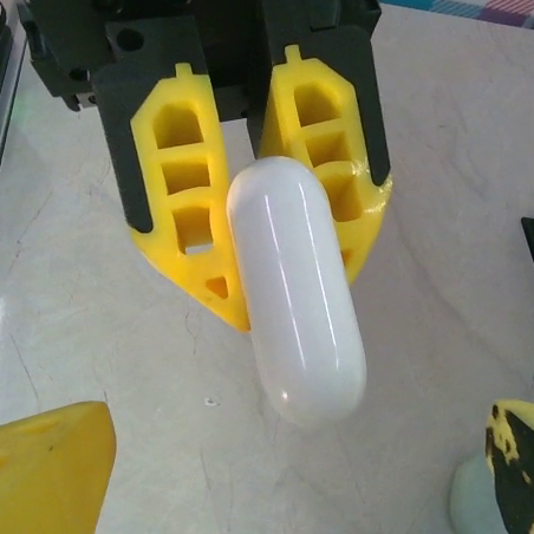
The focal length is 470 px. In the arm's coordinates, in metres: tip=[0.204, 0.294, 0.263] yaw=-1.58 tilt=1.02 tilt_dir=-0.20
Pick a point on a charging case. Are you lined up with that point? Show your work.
Charging case: pixel (297, 304)
Going straight down, the gripper lands at: (300, 427)
Error right in the picture: about -0.004 m
Error up in the picture: about 0.021 m
Picture right, in the arm's axes = (cos(yaw), sin(yaw)) = (cos(-1.58), sin(-1.58)) = (-0.009, -1.000)
Picture up, in the arm's axes = (-sin(yaw), cos(yaw)) = (1.000, -0.009)
Move = error right * picture right + error up * picture up = -0.004 * (-0.009, -1.000) + 0.021 * (1.000, -0.009) = (0.021, 0.004) m
Target = tip + move = (0.204, 0.294) + (0.021, 0.004) = (0.225, 0.298) m
Length of the move = sqrt(0.021^2 + 0.004^2) = 0.021 m
Lined up (within 0.02 m)? 0.021 >= 0.02, so no
